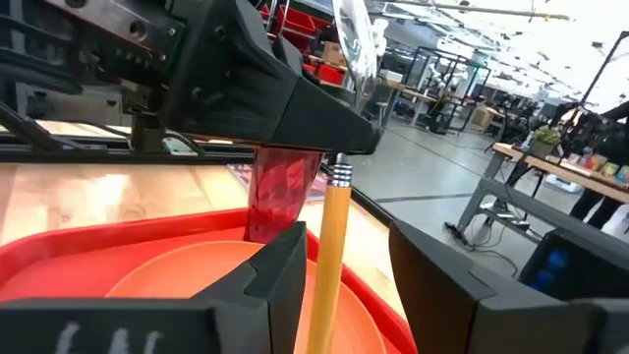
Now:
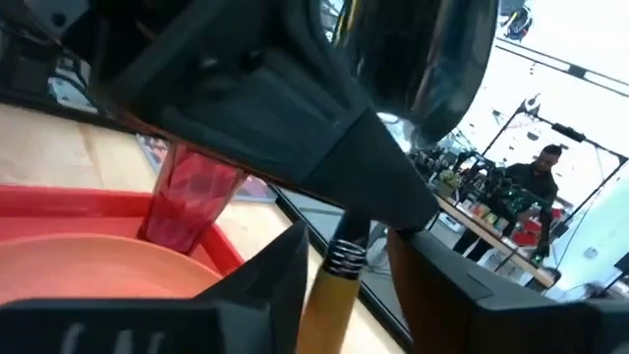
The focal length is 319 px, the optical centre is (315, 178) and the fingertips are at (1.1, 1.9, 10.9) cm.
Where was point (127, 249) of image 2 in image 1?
[235, 249]
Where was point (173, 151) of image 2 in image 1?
[255, 171]
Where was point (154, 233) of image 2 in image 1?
[255, 235]
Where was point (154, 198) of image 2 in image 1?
[249, 210]
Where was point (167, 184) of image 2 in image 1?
[256, 197]
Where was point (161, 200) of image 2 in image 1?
[254, 211]
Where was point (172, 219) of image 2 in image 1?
[265, 223]
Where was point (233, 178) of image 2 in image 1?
[302, 182]
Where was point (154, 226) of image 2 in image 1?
[254, 231]
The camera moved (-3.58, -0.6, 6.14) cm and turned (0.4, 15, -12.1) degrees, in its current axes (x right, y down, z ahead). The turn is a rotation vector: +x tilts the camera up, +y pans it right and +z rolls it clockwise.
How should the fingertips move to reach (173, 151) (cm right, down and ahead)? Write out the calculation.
In image 1: (255, 171)
Lens distortion: small
Corrected for the turn = (255, 171) rotated by (-0.4, -15, 12.1) degrees = (165, 150)
Parallax in x = 165 - 173 = -8 px, too small to triangulate
Depth ≈ 29.0 cm
Right of the camera = (x - centre x) * depth / focal length = (173 - 315) * 29.0 / 319 = -12.9 cm
Down from the camera = (y - centre y) * depth / focal length = (151 - 178) * 29.0 / 319 = -2.5 cm
Offset = (right, down, depth) - fingertips = (-12.9, -2.5, 29.0) - (1.1, 1.9, 10.9) = (-14.0, -4.4, 18.1) cm
Would the fingertips close on that exact spot? no
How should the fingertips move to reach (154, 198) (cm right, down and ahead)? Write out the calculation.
In image 1: (249, 210)
Lens distortion: small
Corrected for the turn = (249, 210) rotated by (-0.4, -15, 12.1) degrees = (149, 190)
Parallax in y = 190 - 198 = -8 px, too small to triangulate
Depth ≈ 30.7 cm
Right of the camera = (x - centre x) * depth / focal length = (154 - 315) * 30.7 / 319 = -15.5 cm
Down from the camera = (y - centre y) * depth / focal length = (198 - 178) * 30.7 / 319 = 1.9 cm
Offset = (right, down, depth) - fingertips = (-15.5, 1.9, 30.7) - (1.1, 1.9, 10.9) = (-16.6, 0.0, 19.8) cm
Would the fingertips close on that exact spot? no
